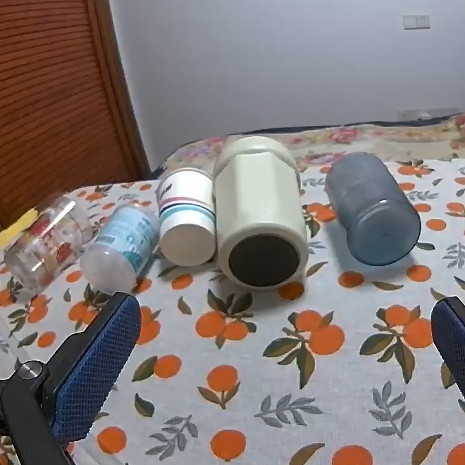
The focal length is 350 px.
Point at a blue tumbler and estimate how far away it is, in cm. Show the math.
Location: (376, 215)
Edges: (339, 220), (405, 195)
Span in pixels = sqrt((405 - 339)^2 + (220 - 195)^2) = 71 px
True span ≈ 5.8 cm
Depth = focal length * true span / span in pixels = 350 * 5.8 / 71 = 28.6 cm
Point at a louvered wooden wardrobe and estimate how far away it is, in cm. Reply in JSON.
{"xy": [10, 124], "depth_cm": 75.9}
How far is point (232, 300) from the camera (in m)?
0.27
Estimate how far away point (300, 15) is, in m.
1.94
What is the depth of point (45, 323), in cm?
25.9
